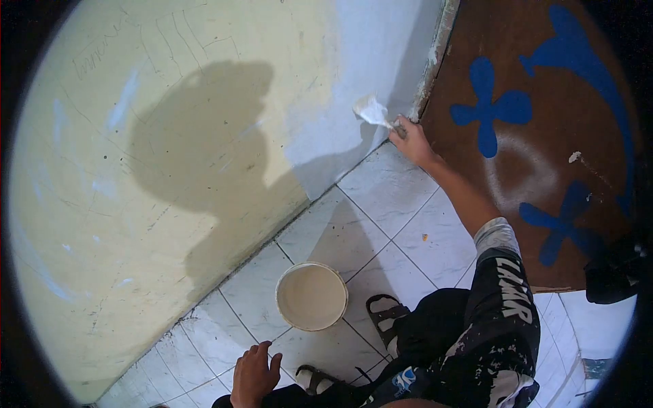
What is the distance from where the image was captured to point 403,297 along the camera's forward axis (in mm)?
613

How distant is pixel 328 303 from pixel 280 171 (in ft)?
1.429

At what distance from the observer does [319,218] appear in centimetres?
73.9

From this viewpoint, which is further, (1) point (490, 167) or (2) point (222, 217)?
(1) point (490, 167)

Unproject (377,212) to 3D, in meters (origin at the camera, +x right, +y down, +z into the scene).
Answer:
(0.162, 0.032, 0.728)

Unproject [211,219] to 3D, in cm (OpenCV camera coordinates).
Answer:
(-25.7, 3.4, 39.9)

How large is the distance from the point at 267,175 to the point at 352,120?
0.876 feet

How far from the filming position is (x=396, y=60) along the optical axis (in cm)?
43.1

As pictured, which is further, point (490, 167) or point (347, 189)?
point (347, 189)

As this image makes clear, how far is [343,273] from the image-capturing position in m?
0.679

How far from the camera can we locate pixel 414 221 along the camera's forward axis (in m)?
0.702

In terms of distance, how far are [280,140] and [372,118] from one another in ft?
0.779

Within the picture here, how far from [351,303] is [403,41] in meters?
0.794

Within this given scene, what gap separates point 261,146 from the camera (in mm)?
360

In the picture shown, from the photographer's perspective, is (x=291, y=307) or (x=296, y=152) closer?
(x=296, y=152)

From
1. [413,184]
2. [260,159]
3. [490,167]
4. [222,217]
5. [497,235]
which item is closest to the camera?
[497,235]

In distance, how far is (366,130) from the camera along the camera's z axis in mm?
632

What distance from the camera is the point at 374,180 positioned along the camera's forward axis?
0.768 meters

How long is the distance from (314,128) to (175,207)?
0.330 metres

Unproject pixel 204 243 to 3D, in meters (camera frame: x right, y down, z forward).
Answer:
(-0.310, 0.099, 0.441)

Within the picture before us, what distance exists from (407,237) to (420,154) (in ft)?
1.126

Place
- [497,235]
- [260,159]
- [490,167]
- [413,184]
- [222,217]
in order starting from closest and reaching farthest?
[497,235]
[260,159]
[222,217]
[490,167]
[413,184]

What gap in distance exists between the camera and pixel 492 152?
482mm
